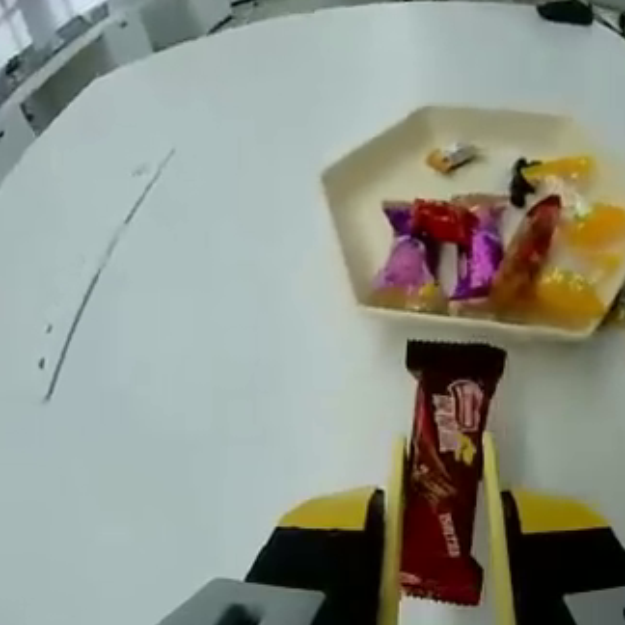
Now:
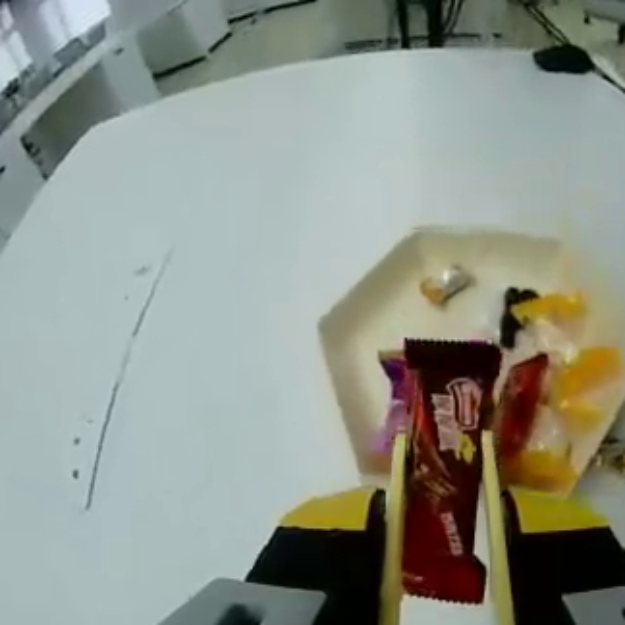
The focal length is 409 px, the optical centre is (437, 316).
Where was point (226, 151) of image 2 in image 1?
[235, 75]
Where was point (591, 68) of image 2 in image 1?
[593, 19]
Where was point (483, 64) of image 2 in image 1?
[487, 11]
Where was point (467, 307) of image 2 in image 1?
[475, 177]
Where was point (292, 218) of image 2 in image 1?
[298, 115]
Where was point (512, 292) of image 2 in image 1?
[521, 162]
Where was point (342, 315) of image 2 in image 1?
[346, 171]
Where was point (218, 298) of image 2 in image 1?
[217, 180]
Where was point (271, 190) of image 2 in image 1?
[278, 97]
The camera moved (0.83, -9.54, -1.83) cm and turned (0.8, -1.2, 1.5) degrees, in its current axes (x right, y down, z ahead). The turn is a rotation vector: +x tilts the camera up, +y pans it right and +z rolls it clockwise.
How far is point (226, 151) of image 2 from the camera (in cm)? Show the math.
In image 1: (235, 75)
Lens distortion: too large to triangulate
Depth by eye ≈ 47.3 cm
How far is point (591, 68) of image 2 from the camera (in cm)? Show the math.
In image 1: (593, 19)
Lens distortion: too large to triangulate
Depth by eye ≈ 52.3 cm
